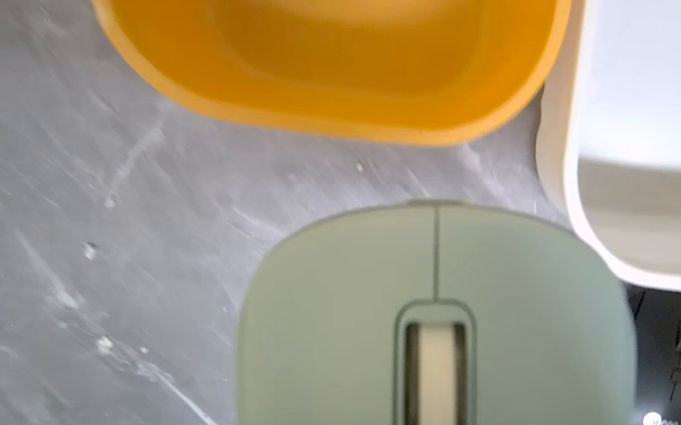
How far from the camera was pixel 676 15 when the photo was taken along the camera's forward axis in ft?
0.624

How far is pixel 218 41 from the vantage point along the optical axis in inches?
8.36

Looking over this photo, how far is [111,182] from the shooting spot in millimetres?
236

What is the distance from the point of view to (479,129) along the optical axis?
148 millimetres

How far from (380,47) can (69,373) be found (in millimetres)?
229

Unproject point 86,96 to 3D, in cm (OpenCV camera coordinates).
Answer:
(-11.6, -5.2, 22.8)

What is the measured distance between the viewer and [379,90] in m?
0.211

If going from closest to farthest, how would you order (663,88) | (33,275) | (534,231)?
(534,231) → (663,88) → (33,275)

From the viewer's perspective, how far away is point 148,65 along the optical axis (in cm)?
15.8

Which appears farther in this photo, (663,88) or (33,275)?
(33,275)

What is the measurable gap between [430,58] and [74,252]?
0.659ft

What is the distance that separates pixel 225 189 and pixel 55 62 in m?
0.091

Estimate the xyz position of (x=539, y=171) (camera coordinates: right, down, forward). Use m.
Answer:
(0.100, -0.019, 0.199)

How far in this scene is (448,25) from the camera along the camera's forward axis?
202 mm

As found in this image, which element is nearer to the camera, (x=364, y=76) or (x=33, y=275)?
(x=364, y=76)

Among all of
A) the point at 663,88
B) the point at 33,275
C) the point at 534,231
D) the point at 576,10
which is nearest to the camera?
the point at 534,231

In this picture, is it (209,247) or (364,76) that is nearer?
(364,76)

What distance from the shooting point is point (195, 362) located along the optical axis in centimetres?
25.2

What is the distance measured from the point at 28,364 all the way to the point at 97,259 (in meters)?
0.067

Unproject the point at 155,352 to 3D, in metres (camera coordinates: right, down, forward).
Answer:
(-0.095, 0.070, 0.253)

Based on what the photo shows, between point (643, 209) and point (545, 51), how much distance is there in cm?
12.8

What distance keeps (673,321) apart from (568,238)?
0.716 ft

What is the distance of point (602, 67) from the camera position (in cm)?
19.9
